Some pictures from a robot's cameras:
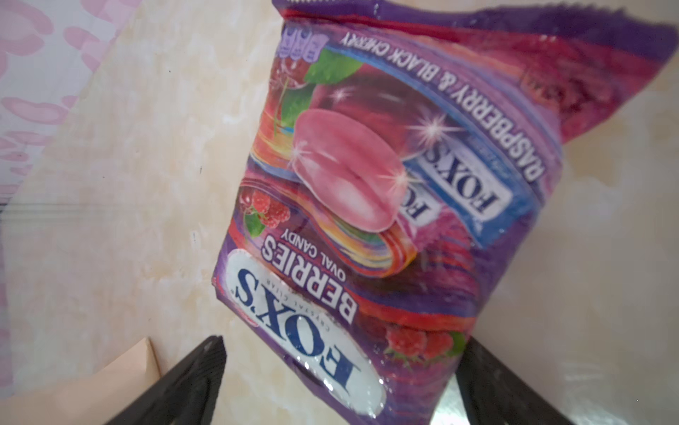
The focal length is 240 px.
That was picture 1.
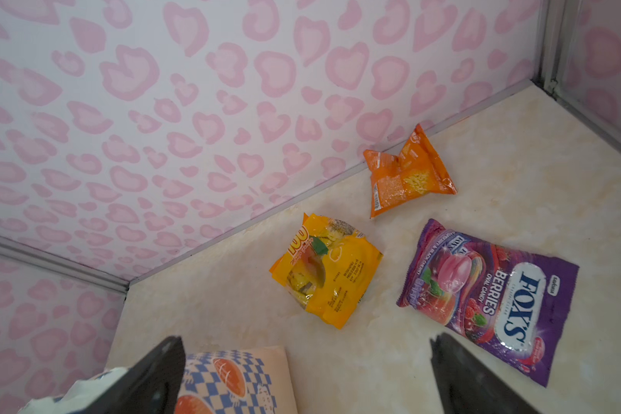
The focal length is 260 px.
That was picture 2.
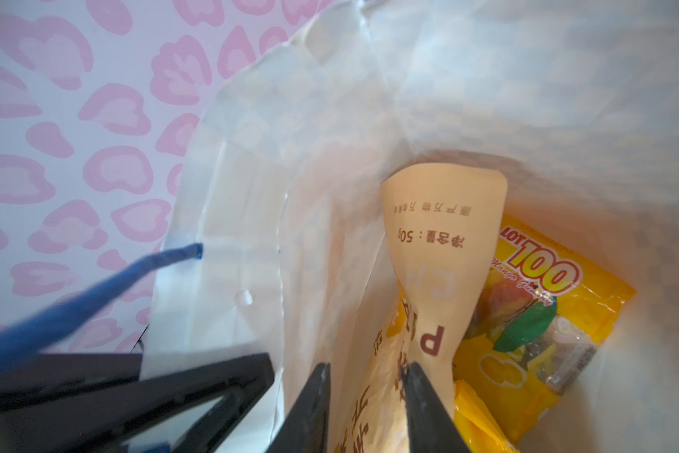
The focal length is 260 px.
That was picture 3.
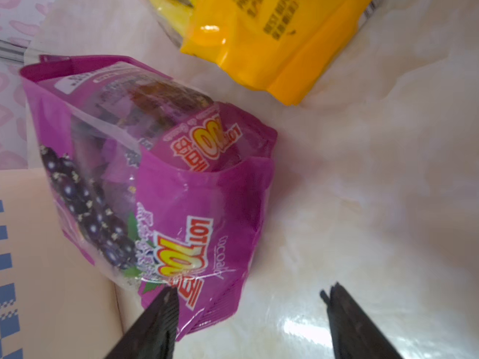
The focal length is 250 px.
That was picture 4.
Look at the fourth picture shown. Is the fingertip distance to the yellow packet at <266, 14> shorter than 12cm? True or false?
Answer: true
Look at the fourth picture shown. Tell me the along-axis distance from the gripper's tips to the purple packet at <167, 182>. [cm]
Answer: About 2.9cm.
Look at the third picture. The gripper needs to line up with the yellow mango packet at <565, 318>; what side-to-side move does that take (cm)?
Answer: My estimate is 17.2cm to the right.
